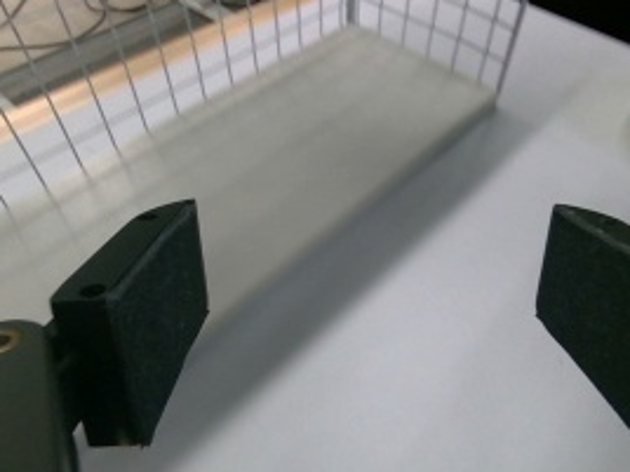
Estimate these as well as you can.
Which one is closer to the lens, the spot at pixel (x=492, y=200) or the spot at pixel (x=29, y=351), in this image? the spot at pixel (x=29, y=351)
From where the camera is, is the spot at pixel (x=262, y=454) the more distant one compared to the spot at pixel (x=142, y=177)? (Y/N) N
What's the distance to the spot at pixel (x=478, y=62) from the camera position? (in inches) 17.1 in
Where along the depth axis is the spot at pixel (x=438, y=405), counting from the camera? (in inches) 9.6 in
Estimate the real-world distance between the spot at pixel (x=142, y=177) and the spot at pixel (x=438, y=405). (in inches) 8.8 in
